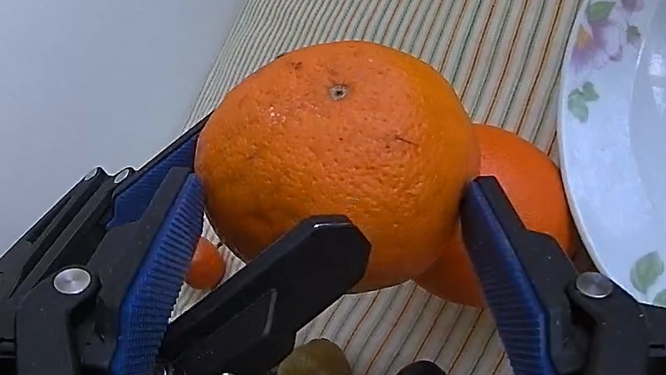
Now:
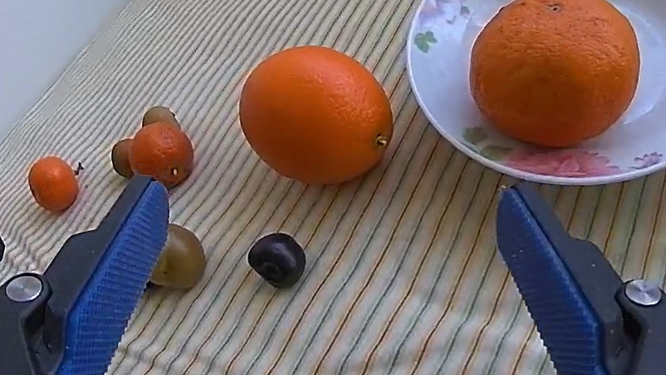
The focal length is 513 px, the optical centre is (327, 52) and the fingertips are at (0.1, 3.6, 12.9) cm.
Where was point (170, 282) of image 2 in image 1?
out of view
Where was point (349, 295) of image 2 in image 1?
out of view
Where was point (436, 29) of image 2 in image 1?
[596, 76]
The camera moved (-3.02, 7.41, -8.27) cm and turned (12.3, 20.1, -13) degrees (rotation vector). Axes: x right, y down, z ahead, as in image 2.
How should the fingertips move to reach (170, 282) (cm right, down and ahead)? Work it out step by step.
Match in image 1: out of view, so can't triangulate
Depth by eye ≈ 22.1 cm
Right of the camera ≈ -7.5 cm
Down from the camera ≈ 11.0 cm
Offset = (right, down, depth) − fingertips = (-7.5, 11.0, 22.1) − (0.1, 3.6, 12.9) = (-7.6, 7.4, 9.2) cm
Between the fingers? no
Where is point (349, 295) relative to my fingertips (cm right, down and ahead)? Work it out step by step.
Match in image 1: out of view, so can't triangulate
Depth by eye ≈ 20.1 cm
Right of the camera ≈ 0.9 cm
Down from the camera ≈ 10.3 cm
Offset = (right, down, depth) − fingertips = (0.9, 10.3, 20.1) − (0.1, 3.6, 12.9) = (0.8, 6.7, 7.2) cm
Between the fingers? no
